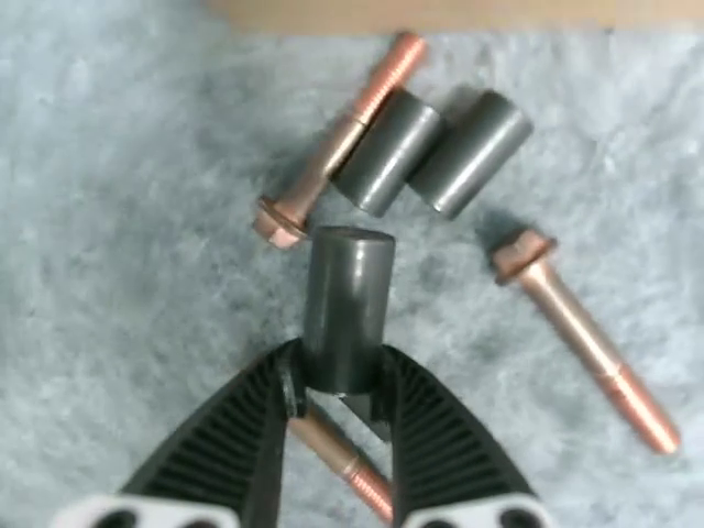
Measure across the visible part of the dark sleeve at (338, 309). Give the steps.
Real size ≈ 1.9 cm
Edges: (306, 306), (384, 315)
Size in pixels = √((384 - 306)² + (315 - 306)²) = 79 px
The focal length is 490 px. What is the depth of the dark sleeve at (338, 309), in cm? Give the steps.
Distance from the camera = focal length × real size / size in pixels = 490 × 1.9 / 79 = 11.8 cm
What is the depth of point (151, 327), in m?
0.179
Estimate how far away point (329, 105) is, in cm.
15.9
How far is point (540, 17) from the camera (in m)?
0.131
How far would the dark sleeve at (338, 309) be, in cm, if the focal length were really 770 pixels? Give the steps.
Distance from the camera = focal length × real size / size in pixels = 770 × 1.9 / 79 = 18.5 cm
